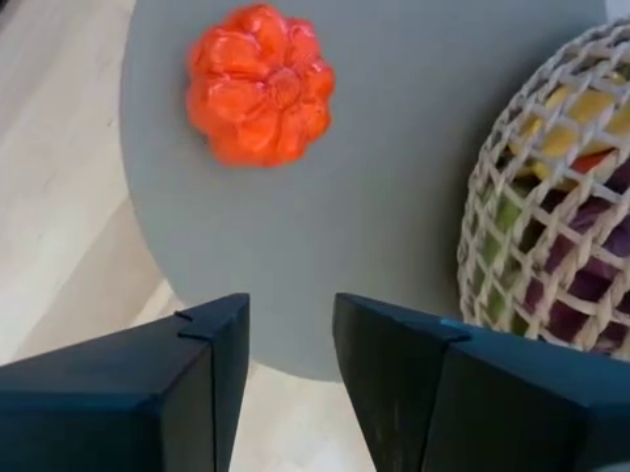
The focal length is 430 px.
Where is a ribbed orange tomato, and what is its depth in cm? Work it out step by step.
Pixel: (264, 81)
Endpoints: (189, 80), (332, 90)
Apparent size = √((332 - 189)² + (90 - 80)²) = 143 px
Physical size ≈ 7.2 cm
Distance = focal length × physical size / apparent size = 430 × 7.2 / 143 = 21.7 cm
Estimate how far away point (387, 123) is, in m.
0.285
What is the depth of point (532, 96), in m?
0.259
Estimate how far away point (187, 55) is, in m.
0.234
